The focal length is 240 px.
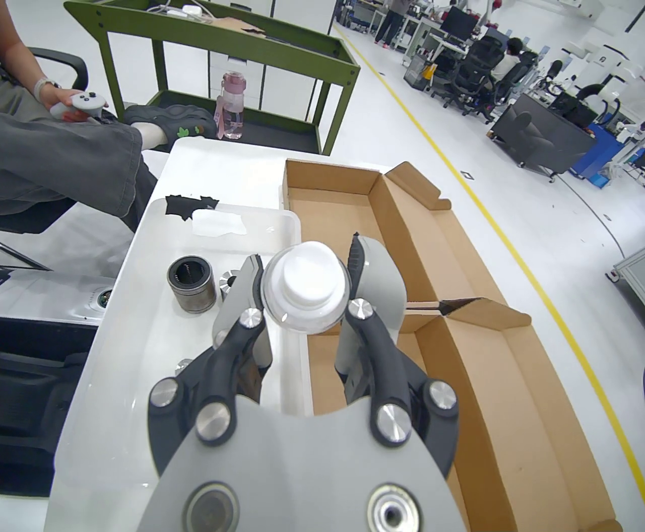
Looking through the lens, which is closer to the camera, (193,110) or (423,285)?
(423,285)

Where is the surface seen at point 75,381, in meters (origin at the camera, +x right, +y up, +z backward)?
(-0.522, -0.269, -0.490)

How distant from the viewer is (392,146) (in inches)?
85.57

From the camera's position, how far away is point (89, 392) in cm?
19.0

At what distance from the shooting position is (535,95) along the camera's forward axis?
2.751 metres

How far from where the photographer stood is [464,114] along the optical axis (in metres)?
3.543

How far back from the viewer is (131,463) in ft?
0.756

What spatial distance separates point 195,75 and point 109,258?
205.5cm

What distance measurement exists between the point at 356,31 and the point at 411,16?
153.4cm

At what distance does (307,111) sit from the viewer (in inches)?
77.89

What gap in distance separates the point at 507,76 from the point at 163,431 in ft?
15.979

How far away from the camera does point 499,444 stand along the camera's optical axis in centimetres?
25.9

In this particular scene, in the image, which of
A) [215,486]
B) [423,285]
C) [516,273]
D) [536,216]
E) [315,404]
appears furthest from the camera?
[536,216]

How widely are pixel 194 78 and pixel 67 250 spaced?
1962mm

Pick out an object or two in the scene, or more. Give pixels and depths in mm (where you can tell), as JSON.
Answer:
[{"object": "black cylindrical bearing", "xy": [191, 283]}, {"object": "green cart", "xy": [218, 42], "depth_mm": 551}, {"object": "small metal bushing", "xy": [229, 281]}]

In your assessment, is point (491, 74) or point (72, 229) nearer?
point (72, 229)

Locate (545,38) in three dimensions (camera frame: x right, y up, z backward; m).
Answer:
(4.358, 4.126, -3.866)

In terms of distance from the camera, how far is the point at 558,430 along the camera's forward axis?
341 mm
